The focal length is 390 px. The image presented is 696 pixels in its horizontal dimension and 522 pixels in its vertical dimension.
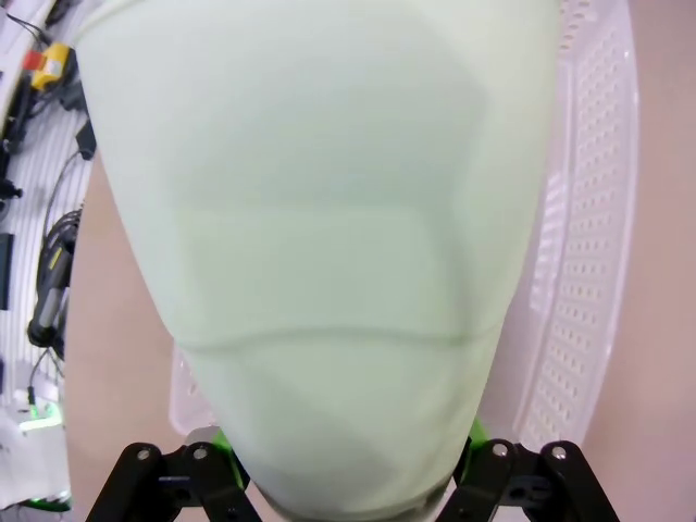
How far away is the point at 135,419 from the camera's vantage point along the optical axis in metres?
0.29

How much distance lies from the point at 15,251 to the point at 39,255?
0.411 feet

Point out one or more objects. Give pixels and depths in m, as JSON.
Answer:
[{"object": "basket", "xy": [587, 273], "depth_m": 0.191}]

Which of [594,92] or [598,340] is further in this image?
[594,92]

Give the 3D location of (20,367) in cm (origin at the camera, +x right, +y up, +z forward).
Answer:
(-58.6, -16.7, 50.3)

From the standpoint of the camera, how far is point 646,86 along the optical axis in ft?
0.69

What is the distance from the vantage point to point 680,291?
0.658ft

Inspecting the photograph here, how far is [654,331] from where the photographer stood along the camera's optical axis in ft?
0.67

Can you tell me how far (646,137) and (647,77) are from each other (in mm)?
54

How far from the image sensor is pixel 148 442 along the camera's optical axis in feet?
0.94

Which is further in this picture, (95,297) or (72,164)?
(72,164)

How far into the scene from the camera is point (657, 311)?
0.20 meters

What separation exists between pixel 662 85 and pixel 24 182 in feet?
3.09

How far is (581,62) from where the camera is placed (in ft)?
0.67

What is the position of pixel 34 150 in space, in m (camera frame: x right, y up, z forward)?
(-0.619, 0.236, 0.561)

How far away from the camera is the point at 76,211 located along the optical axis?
479 millimetres

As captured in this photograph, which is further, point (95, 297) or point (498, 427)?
point (95, 297)

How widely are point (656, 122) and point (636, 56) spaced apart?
0.06m
